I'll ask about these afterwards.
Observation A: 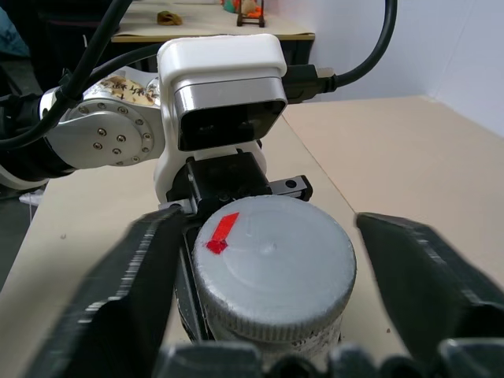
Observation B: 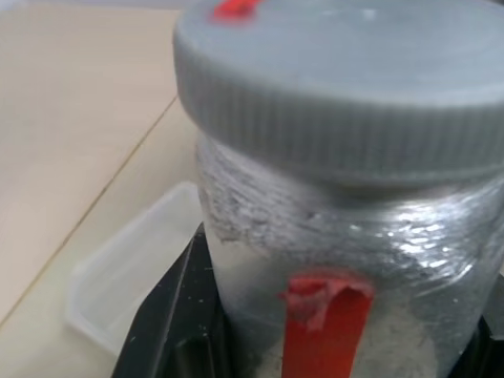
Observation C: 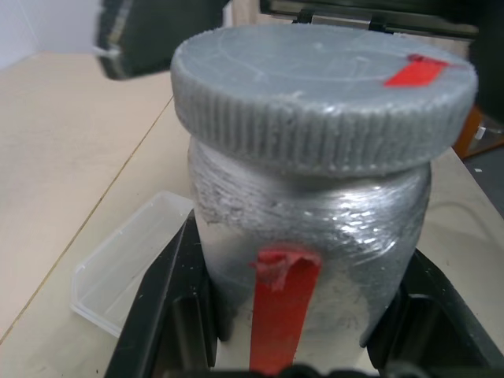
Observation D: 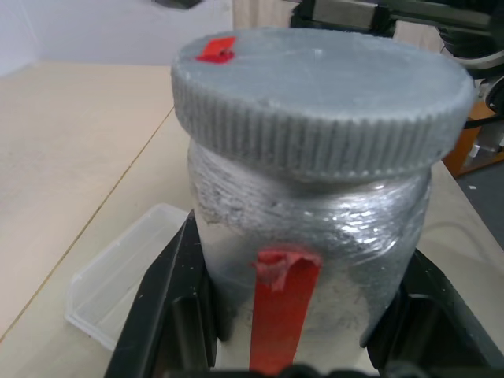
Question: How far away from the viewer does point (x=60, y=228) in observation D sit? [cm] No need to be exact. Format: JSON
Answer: {"result_cm": 30}

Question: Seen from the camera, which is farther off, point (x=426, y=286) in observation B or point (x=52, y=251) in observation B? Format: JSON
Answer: {"result": "point (x=52, y=251) in observation B"}

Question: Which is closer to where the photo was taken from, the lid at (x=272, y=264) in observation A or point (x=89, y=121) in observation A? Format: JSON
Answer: {"result": "lid at (x=272, y=264) in observation A"}

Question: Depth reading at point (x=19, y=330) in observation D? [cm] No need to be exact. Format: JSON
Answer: {"result_cm": 22}

